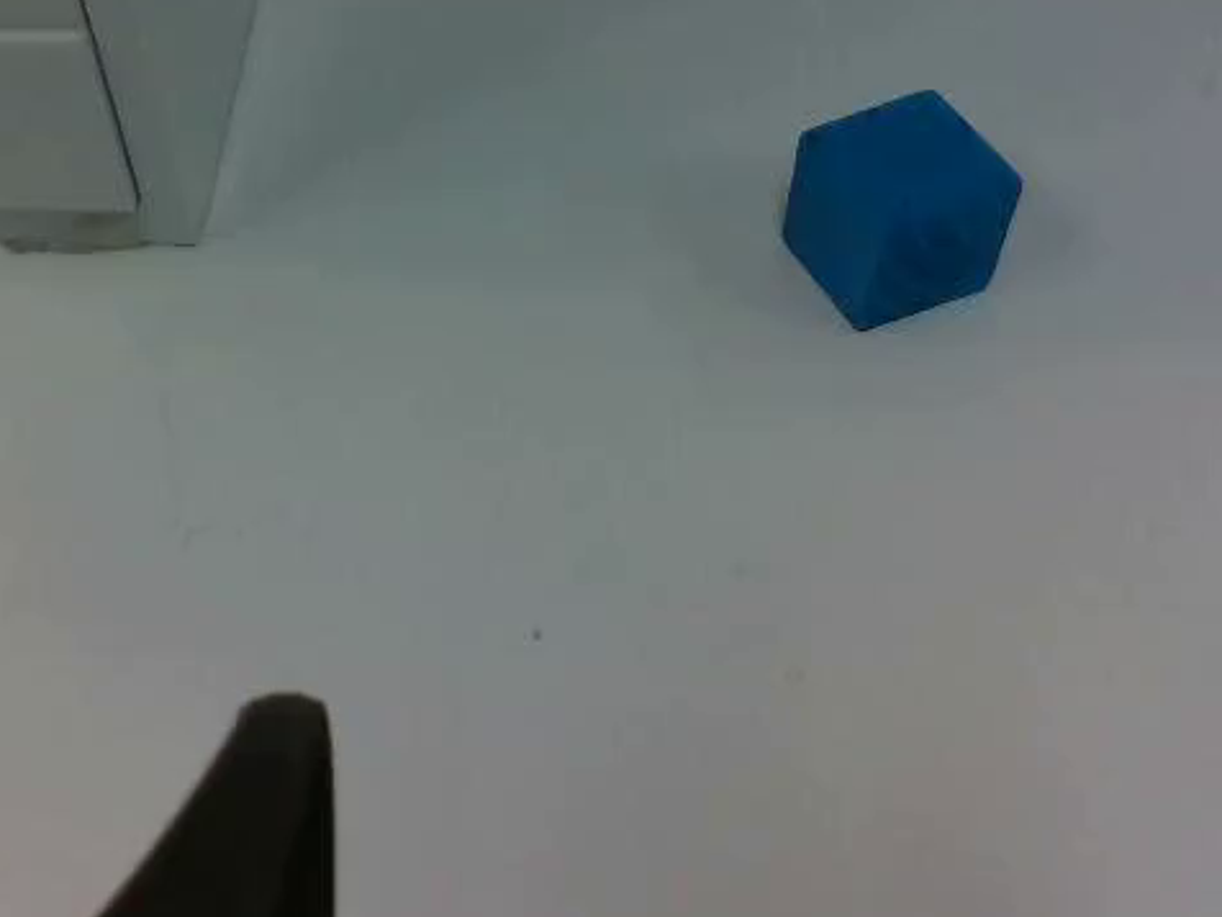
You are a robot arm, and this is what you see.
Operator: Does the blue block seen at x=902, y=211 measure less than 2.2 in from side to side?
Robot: nope
